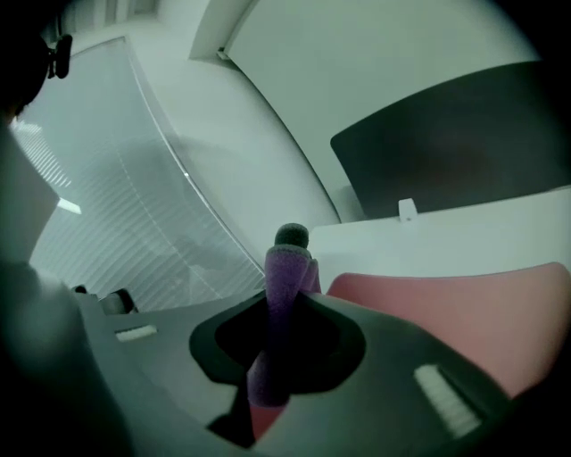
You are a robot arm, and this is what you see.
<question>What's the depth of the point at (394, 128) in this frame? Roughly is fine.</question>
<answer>Roughly 0.17 m</answer>
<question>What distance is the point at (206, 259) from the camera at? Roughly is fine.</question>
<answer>Roughly 0.33 m</answer>
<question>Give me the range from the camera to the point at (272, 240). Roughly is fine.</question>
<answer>Roughly 0.42 m</answer>
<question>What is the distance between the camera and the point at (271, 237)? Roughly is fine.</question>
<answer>Roughly 0.42 m</answer>
